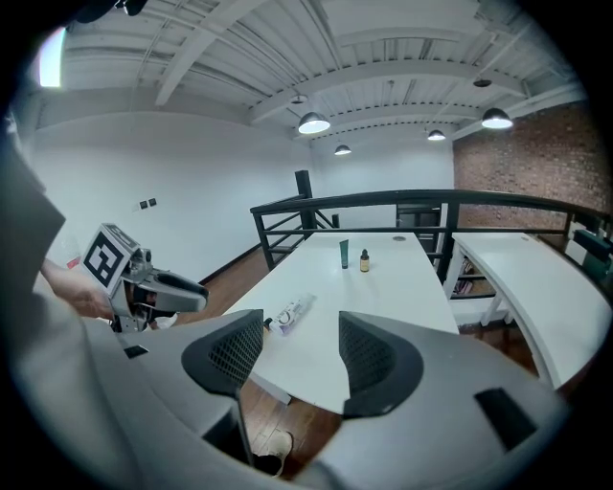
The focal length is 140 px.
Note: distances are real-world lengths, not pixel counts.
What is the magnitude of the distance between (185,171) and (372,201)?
246.4 centimetres

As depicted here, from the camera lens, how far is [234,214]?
8.321 ft

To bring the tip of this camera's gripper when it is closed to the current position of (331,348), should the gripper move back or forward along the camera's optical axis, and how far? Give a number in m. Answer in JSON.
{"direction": "forward", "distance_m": 0.149}

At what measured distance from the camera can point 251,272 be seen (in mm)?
2214

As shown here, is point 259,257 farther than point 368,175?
No

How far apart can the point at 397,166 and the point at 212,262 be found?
626.7 centimetres

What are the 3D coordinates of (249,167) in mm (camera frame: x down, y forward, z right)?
(-1521, 2758, -1149)

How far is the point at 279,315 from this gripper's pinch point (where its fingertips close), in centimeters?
26.4

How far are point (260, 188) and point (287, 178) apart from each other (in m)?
1.21

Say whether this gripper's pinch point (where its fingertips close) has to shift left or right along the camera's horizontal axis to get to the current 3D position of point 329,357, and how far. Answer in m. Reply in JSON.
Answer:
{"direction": "right", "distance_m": 0.057}

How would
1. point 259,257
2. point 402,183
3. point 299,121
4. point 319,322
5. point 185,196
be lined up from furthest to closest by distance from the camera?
point 402,183 → point 299,121 → point 259,257 → point 185,196 → point 319,322

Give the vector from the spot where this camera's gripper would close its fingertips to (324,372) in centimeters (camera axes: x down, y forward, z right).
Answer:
(19.4, 10.4, 4.5)

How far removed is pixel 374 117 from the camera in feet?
9.57

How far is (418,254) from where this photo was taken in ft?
1.64

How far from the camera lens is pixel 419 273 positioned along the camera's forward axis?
40.0 cm

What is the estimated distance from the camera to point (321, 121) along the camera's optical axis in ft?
5.77

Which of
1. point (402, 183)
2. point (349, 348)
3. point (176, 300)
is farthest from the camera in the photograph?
point (402, 183)

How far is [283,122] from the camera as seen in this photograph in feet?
11.41

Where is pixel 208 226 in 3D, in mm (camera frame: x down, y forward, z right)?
(-221, 2102, -1561)

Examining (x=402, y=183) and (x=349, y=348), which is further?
(x=402, y=183)

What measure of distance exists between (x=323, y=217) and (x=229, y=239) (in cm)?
184.8

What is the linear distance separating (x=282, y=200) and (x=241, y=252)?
1686mm

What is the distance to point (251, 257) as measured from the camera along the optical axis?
107.76 inches

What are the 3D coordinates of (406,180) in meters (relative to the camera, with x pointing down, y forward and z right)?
(-2.191, 4.430, 3.772)

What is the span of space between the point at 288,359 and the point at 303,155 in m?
5.50

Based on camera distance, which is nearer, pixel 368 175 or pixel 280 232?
pixel 280 232

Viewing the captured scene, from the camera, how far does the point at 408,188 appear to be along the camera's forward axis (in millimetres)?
4499
